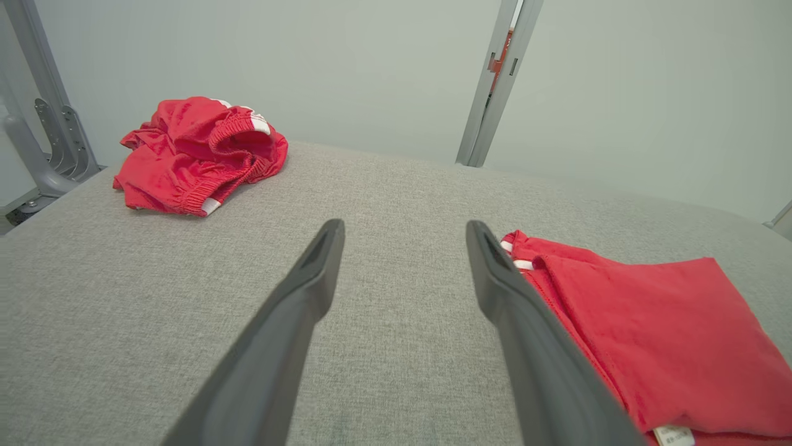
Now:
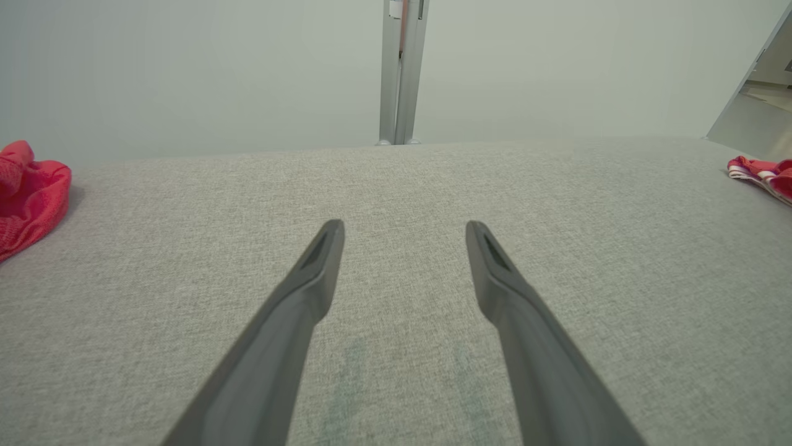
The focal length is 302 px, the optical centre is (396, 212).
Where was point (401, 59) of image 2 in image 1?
[488, 102]
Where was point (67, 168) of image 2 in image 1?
[283, 138]
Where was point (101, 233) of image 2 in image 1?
[306, 179]
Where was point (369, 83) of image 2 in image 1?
[458, 116]
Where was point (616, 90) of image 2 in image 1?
[678, 160]
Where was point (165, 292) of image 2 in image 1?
[349, 214]
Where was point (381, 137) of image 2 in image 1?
[457, 160]
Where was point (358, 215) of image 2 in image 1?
[450, 203]
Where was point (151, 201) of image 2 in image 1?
[328, 168]
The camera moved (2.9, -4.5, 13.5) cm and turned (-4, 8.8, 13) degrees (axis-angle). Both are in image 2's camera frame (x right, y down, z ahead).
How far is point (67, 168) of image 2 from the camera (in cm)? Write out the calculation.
In image 1: (283, 138)
Lens distortion: too large to triangulate
Depth by eye ≈ 21.5 cm
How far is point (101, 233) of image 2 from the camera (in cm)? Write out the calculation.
In image 1: (306, 179)
Lens distortion: too large to triangulate
Depth by eye ≈ 18.8 cm
